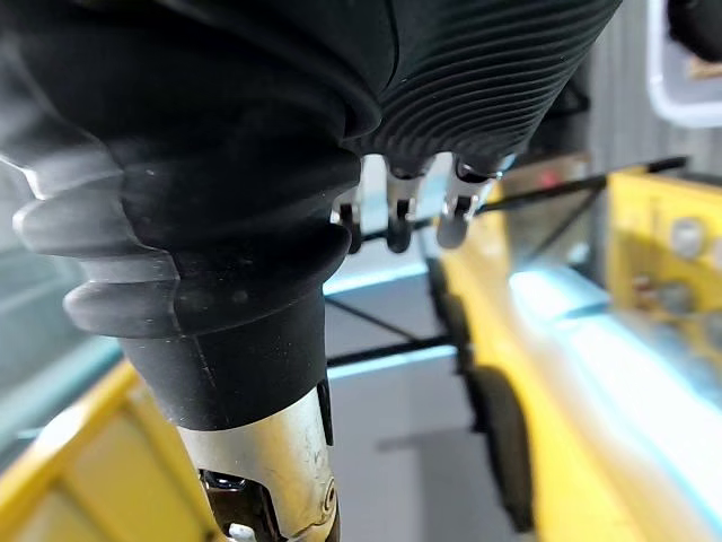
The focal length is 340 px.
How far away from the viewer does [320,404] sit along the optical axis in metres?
0.087

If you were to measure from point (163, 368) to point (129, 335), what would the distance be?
0.011 metres

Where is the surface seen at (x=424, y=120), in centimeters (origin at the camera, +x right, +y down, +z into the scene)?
(2.1, -4.7, 9.8)

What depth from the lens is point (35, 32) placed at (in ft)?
0.132

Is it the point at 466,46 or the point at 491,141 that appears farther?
the point at 491,141

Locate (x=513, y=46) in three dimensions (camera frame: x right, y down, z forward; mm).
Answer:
(35, -51, 74)

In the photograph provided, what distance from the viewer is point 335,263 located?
0.073 meters

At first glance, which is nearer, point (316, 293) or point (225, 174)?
point (225, 174)

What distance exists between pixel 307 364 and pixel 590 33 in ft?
0.323

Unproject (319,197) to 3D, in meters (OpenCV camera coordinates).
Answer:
(-0.006, -0.017, 0.067)

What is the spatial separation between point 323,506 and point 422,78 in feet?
0.376

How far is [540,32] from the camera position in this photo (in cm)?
7.0

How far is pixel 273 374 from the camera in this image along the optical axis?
74 mm

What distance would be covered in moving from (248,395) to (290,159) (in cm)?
4.9

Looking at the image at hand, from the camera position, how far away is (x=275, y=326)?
0.069m

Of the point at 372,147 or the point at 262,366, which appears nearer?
the point at 262,366

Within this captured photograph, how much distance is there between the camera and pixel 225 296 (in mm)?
59

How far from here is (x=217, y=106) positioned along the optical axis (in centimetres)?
5.0

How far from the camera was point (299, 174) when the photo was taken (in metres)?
0.060

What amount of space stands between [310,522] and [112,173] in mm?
96

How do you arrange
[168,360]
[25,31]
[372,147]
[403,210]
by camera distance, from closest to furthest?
[25,31] → [168,360] → [372,147] → [403,210]

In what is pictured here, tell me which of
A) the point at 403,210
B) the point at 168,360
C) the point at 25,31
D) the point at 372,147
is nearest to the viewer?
the point at 25,31

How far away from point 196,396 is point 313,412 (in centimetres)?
2.8
